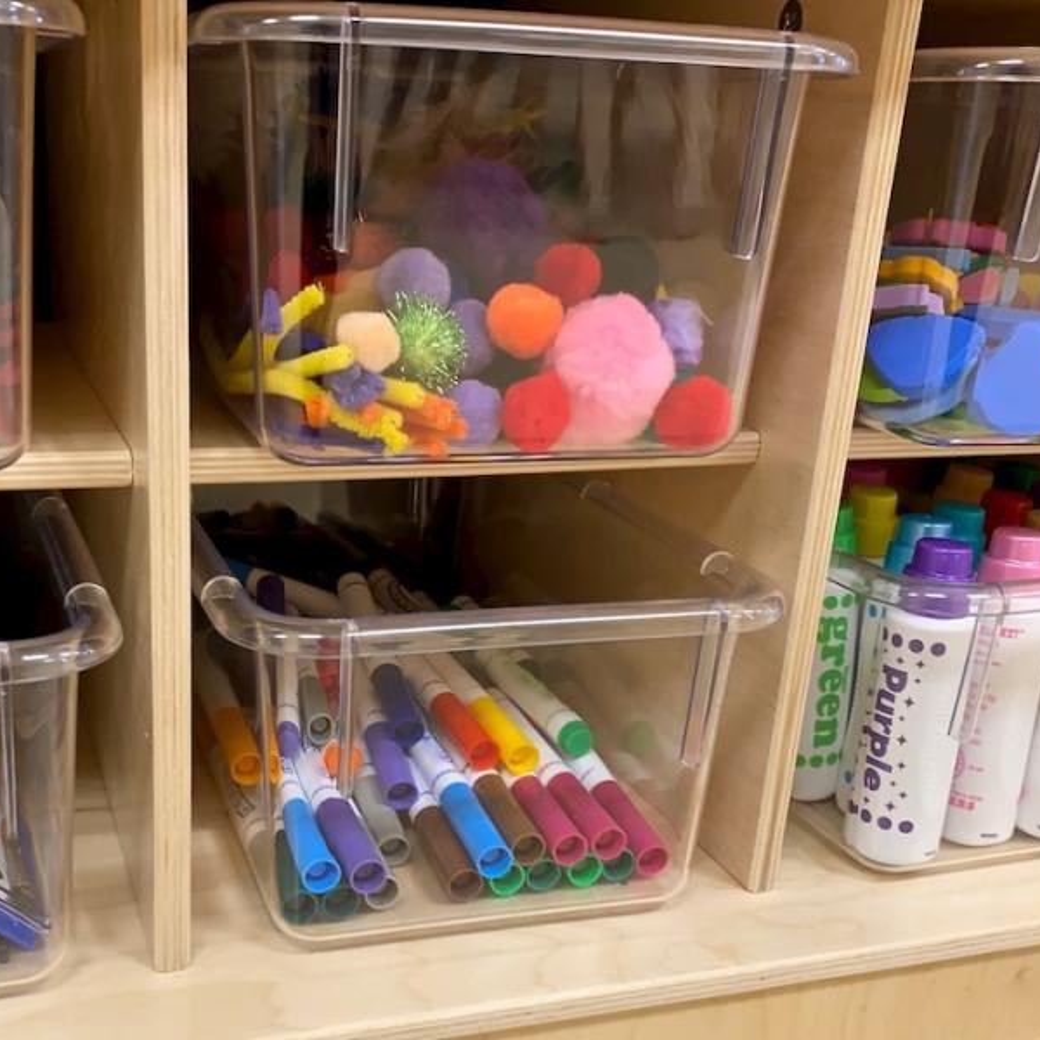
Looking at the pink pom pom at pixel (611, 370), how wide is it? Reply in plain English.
Maybe 5.2 cm.
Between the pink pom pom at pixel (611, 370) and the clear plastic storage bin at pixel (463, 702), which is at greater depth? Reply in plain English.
The clear plastic storage bin is more distant.
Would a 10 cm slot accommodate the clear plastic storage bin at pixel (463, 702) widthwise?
No
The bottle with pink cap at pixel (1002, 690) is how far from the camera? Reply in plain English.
Around 70.4 cm.
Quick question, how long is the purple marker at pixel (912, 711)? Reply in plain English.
Approximately 12.8 cm.
